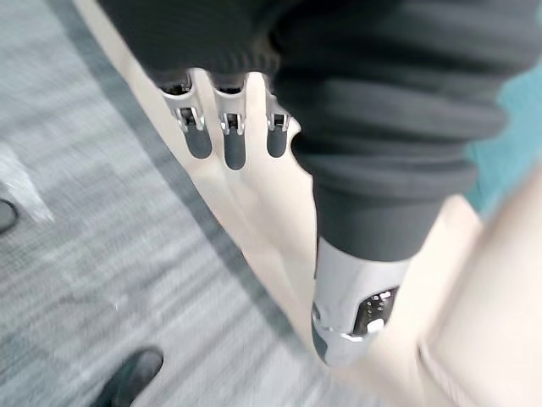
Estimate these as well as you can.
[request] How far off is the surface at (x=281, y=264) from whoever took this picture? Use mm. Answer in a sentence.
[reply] Measured from the camera, the surface at (x=281, y=264) is 419 millimetres away.
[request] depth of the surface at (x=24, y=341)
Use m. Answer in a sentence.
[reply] In this image, the depth of the surface at (x=24, y=341) is roughly 0.458 metres.
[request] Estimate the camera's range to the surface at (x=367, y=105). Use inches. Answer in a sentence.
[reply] The surface at (x=367, y=105) sits 1.9 inches from the camera.
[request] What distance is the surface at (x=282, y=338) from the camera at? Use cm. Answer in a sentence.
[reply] The surface at (x=282, y=338) lies at roughly 70.9 centimetres from the camera.
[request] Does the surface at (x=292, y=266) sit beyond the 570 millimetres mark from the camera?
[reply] No.
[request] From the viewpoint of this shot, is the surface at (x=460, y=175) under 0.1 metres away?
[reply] Yes.
